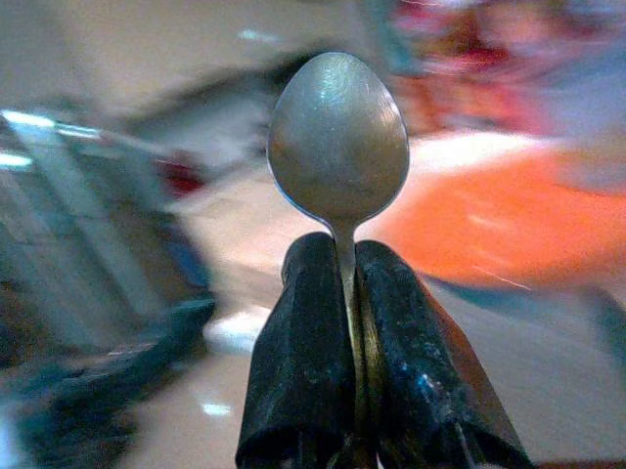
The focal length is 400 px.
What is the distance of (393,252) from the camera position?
3.39 inches

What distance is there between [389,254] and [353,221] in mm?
27

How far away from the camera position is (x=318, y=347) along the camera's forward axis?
0.059 metres

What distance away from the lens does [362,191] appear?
0.112 metres

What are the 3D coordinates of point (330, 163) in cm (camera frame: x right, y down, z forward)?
(0.5, -1.9, 11.2)

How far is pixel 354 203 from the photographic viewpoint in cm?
11.1

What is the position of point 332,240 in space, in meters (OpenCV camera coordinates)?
(0.004, 0.003, 0.092)

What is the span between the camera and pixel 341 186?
0.111 meters

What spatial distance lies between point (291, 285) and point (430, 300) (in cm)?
2.5

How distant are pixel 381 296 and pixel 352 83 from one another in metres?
0.073

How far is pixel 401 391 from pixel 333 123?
0.078 m

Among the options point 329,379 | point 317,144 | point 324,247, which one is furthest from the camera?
point 317,144

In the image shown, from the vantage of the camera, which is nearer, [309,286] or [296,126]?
[309,286]

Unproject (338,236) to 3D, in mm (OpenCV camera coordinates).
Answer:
(6, 2, 101)

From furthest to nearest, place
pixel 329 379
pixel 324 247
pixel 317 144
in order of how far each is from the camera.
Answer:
pixel 317 144 → pixel 324 247 → pixel 329 379

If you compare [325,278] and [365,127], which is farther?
[365,127]

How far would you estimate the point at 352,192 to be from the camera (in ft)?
0.365

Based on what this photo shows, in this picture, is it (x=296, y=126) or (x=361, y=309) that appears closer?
(x=361, y=309)

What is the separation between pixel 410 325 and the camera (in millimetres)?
62

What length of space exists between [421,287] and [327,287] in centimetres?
1.8

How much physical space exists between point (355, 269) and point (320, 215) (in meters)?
0.029

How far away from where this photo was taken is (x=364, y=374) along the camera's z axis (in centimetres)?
6.4

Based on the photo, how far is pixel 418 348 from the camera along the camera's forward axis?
58 mm
